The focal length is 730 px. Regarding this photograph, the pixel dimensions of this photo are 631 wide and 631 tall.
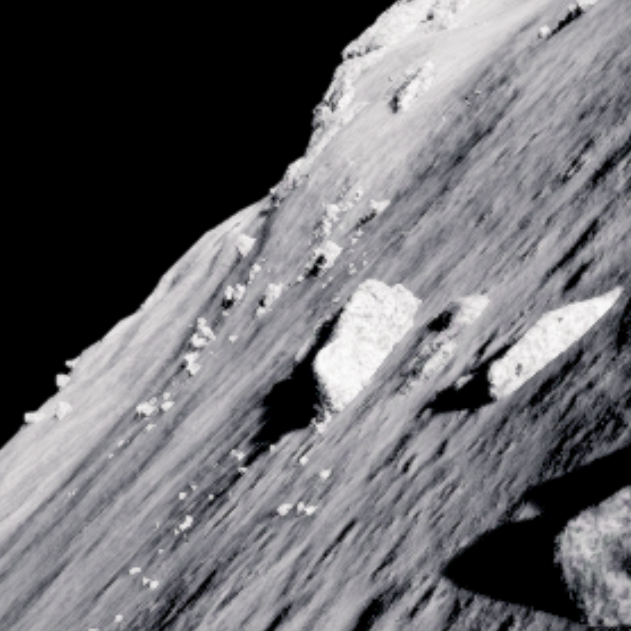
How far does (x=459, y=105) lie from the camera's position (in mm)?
77503

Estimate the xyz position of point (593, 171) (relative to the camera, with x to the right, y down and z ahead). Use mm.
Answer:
(9093, -4526, 24005)

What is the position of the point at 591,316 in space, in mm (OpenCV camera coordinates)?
(5348, 61, 13782)

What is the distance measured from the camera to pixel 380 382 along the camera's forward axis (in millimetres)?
21989

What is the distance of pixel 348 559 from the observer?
43.8ft

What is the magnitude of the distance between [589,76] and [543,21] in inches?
1870

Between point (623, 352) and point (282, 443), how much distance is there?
15196 mm

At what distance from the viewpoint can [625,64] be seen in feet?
110

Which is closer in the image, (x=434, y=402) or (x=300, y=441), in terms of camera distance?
(x=434, y=402)

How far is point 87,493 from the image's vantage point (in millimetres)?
58592

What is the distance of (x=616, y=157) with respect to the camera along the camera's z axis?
23.2 m

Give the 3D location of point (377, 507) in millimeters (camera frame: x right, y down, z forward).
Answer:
(1281, 3950, 14358)

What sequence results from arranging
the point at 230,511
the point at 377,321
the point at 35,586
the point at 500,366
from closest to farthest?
the point at 500,366, the point at 230,511, the point at 377,321, the point at 35,586

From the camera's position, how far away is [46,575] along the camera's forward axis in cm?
4022

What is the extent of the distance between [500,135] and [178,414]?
30.7 m

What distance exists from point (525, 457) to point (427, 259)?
22.9 meters

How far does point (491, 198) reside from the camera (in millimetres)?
33607

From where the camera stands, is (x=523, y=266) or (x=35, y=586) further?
(x=35, y=586)

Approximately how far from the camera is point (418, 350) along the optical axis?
21684 millimetres

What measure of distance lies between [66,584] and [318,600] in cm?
2484

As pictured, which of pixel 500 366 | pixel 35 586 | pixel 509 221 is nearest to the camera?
pixel 500 366

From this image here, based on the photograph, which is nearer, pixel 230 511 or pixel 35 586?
pixel 230 511

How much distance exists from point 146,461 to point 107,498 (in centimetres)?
337
